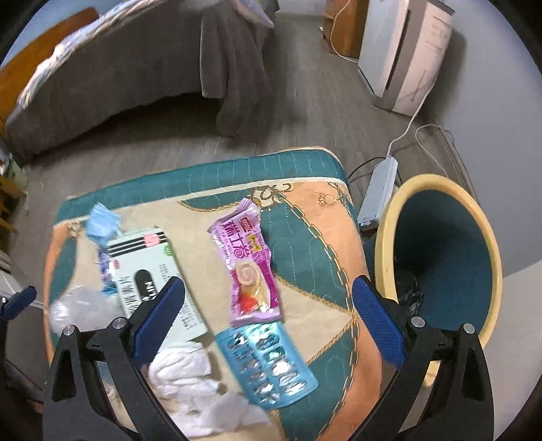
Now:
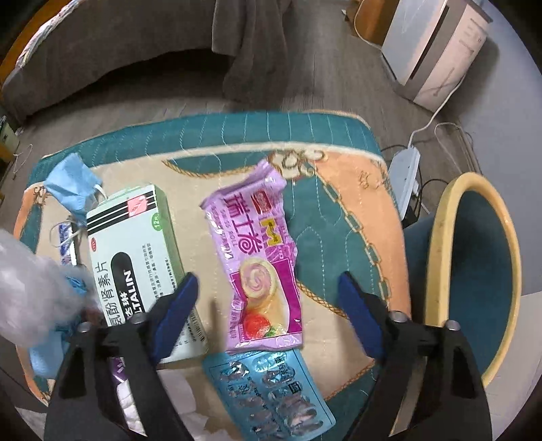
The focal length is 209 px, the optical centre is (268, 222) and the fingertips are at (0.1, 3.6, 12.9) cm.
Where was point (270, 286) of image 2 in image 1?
[256, 278]
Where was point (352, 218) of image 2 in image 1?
[313, 228]
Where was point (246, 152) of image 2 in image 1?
[235, 191]
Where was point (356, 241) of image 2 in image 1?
[317, 244]
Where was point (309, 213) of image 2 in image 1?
[281, 229]
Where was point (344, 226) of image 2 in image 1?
[307, 235]
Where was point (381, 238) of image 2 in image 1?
[338, 240]
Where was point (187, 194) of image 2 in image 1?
[197, 224]
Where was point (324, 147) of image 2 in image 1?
[290, 180]
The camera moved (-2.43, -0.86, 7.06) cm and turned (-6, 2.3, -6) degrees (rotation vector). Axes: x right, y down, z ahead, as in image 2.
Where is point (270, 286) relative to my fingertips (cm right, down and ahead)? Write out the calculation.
In image 1: (256, 278)
Lens distortion: small
Without the rotation = (256, 278) rotated by (6, -2.3, 6) degrees = (243, 253)
Disparity in y = 253 - 286 = -33 px
Pixels from centre = 253 - 222 = 31 px
Depth = (focal length * move down - pixels from centre * move ahead) / disparity = (209 * (-0.86) - 31 * 7.06) / (-33) = (-179.74 - 218.86) / (-33) = -398.6 / (-33) = 12.1 cm
Right of the camera = (x - centre x) * depth / focal length = (270 - 268) * 12.1 / 209 = 0.1 cm
Down from the camera = (y - centre y) * depth / focal length = (286 - 222) * 12.1 / 209 = 3.7 cm
Offset = (right, down, depth) - fingertips = (0.1, 3.7, 12.1) - (0.1, 3.6, 12.9) = (0.0, 0.1, -0.8) cm
Between the fingers? yes
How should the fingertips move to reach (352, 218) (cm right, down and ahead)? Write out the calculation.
In image 1: (313, 228)
Lens distortion: too large to triangulate
Estimated depth ~ 14.8 cm
Right of the camera ~ 6.3 cm
Down from the camera ~ -0.3 cm
Offset = (right, down, depth) - fingertips = (6.3, -0.3, 14.8) - (0.1, 3.6, 12.9) = (6.2, -3.9, 1.9) cm
Between the fingers? no
